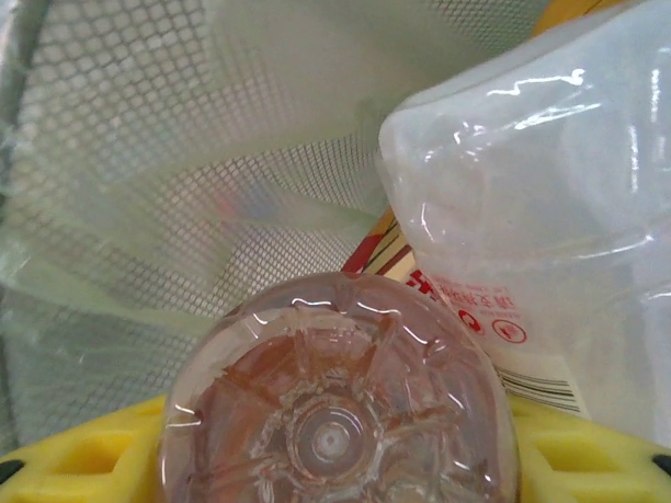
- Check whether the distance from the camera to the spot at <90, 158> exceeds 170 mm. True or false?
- False
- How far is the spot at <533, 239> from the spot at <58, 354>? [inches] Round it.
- 5 in
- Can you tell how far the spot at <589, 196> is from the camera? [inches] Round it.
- 3 in
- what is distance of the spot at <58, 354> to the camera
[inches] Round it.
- 5 in
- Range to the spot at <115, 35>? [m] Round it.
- 0.08 m
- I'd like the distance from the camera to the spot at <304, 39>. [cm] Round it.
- 11 cm
